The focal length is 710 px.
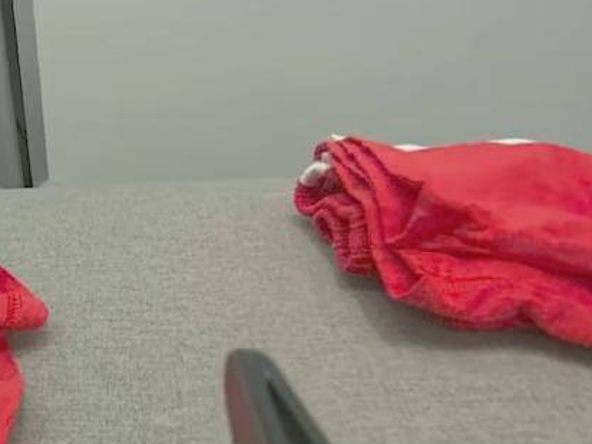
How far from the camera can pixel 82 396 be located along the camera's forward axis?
0.769 feet

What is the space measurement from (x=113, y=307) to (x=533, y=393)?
6.26 inches

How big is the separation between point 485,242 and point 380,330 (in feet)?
0.160

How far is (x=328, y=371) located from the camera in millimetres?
267

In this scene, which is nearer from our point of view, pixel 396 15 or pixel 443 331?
pixel 443 331

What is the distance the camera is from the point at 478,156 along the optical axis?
1.154 ft

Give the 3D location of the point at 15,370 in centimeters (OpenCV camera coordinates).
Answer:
(-9.9, 5.2, 23.9)

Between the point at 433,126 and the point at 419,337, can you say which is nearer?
the point at 419,337

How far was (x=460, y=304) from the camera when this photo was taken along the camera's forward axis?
0.279m

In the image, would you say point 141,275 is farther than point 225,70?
No

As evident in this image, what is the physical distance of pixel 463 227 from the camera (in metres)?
0.289

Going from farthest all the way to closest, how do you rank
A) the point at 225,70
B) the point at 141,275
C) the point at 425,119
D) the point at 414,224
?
the point at 425,119, the point at 225,70, the point at 141,275, the point at 414,224

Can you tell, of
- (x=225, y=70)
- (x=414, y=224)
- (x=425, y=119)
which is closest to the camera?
(x=414, y=224)

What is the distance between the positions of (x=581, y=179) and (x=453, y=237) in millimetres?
108

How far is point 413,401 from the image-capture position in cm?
25.8

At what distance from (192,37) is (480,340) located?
0.473m

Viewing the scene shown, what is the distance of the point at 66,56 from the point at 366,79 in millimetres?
284

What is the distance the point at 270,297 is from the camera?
0.308 metres

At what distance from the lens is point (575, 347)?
0.301 m

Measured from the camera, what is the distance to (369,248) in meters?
0.313

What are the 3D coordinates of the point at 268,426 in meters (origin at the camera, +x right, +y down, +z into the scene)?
(-0.003, 0.026, 0.092)

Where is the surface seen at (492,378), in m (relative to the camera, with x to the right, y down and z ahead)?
(0.069, 0.057, 0.276)

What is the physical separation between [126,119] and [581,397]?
0.532m
